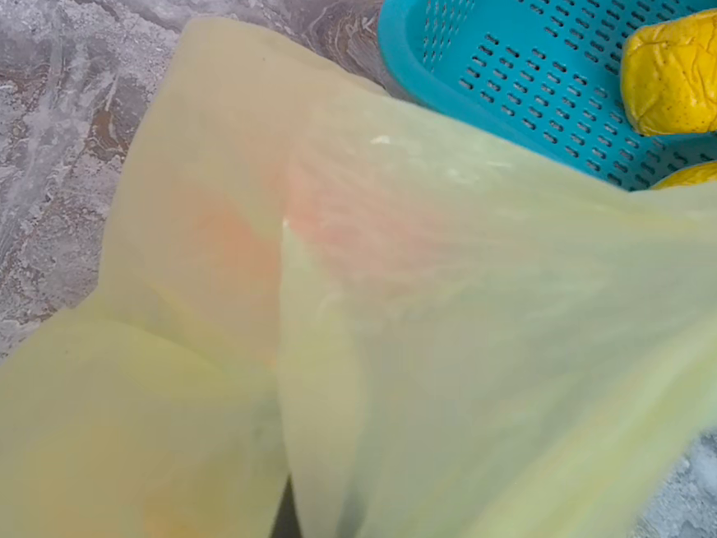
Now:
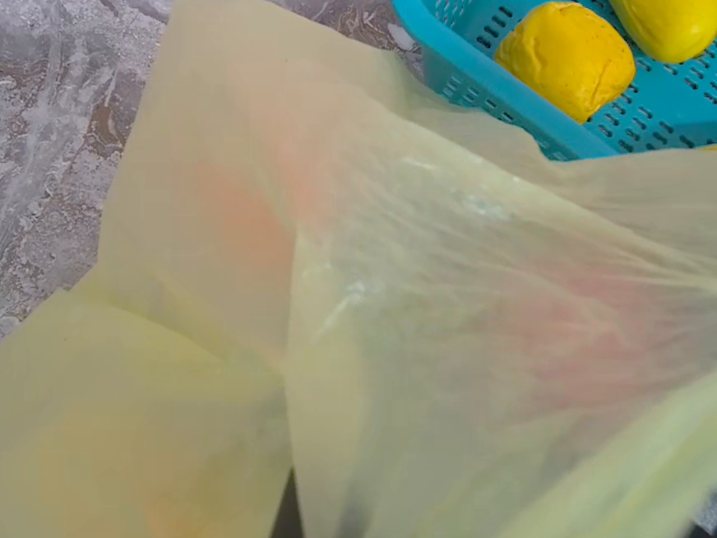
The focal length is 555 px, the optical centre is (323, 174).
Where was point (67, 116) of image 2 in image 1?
[68, 120]
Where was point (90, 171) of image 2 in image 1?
[91, 175]
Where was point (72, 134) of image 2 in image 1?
[73, 138]
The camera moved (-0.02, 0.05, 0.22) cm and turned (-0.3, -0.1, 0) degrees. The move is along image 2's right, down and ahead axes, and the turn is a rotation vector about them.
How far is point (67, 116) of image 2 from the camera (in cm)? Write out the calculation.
In image 1: (68, 120)
Lens distortion: small
Without the rotation = (68, 120) rotated by (0.3, 0.1, 0) degrees = (69, 117)
Shift in x = 69 - 67 = 2 px, too small to triangulate
Depth: about 33.0 cm
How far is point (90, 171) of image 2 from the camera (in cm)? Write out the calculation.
In image 1: (91, 175)
Lens distortion: small
Without the rotation = (91, 175) rotated by (0.3, 0.1, 0) degrees = (92, 172)
Shift in x = 92 - 90 = 2 px, too small to triangulate
Depth: about 32.3 cm
